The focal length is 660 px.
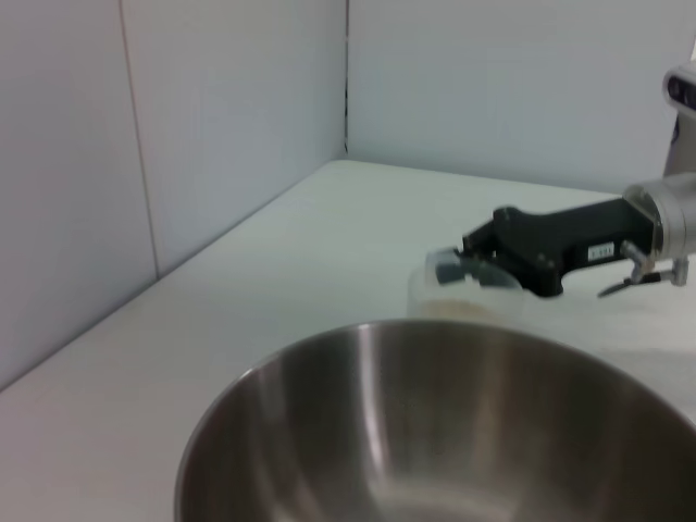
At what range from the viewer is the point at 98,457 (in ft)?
1.28

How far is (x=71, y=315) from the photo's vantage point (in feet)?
1.62

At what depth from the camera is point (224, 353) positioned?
0.48 meters

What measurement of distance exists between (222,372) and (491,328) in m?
0.20

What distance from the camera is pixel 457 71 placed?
793 millimetres

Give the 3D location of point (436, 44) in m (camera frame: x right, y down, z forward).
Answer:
(0.114, -0.261, 0.791)

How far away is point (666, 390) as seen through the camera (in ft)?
1.46

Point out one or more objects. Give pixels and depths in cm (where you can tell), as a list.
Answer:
- cup [467, 291]
- bowl [435, 435]: 36.5 cm

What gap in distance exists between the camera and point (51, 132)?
0.45m

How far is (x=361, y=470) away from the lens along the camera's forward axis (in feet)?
1.17

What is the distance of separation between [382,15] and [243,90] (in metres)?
0.25

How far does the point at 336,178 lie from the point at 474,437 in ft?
1.64

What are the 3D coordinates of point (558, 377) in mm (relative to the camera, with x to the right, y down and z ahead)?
(110, 58, 337)

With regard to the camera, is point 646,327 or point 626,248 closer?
point 626,248

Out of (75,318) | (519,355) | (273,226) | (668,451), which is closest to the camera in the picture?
(668,451)

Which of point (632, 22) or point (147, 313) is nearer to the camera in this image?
point (147, 313)

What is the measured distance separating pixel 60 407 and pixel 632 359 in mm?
392

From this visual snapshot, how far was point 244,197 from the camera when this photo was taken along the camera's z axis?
0.69 m
